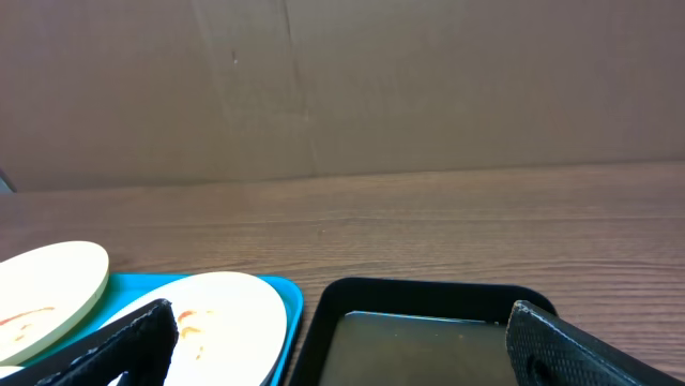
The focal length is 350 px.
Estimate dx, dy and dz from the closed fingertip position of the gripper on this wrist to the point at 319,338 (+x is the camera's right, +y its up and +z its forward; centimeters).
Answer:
(-1.7, -9.3, 20.7)

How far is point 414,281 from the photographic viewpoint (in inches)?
12.48

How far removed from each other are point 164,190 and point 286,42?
1.265ft

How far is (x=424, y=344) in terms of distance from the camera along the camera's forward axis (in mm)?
298

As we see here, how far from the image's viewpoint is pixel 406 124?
587 millimetres

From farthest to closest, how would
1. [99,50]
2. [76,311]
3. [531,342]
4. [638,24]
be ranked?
[99,50]
[638,24]
[76,311]
[531,342]

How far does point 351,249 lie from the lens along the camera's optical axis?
0.441m

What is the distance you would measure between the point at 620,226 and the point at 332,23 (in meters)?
0.474

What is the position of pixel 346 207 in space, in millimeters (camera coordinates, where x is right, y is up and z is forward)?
(11, -25, 543)

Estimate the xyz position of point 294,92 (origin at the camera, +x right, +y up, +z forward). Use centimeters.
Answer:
(-7.6, 16.8, 59.1)

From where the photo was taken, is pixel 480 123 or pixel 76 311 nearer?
pixel 76 311

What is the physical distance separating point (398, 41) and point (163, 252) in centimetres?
46.4

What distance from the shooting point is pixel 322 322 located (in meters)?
0.313

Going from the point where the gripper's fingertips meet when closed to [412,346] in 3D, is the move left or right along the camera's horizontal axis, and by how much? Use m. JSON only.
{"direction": "right", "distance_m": 0.063}

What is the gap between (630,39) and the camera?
1.569ft

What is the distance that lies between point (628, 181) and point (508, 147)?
0.169 m

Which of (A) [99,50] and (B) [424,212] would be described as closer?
(B) [424,212]

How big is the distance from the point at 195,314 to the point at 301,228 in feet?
0.616

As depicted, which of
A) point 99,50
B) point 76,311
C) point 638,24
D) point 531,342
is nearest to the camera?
point 531,342

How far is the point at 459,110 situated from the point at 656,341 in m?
0.384

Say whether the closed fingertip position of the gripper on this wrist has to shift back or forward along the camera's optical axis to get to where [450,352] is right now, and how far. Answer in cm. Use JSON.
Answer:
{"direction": "forward", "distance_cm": 19.3}

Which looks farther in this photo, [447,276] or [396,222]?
[396,222]

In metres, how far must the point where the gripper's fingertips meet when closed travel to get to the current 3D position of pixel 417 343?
0.237

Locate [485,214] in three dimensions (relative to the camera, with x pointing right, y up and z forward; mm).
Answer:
(200, -32, 474)

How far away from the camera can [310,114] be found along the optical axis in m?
0.605

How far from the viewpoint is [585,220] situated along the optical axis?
0.432 metres

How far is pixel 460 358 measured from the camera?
281 millimetres
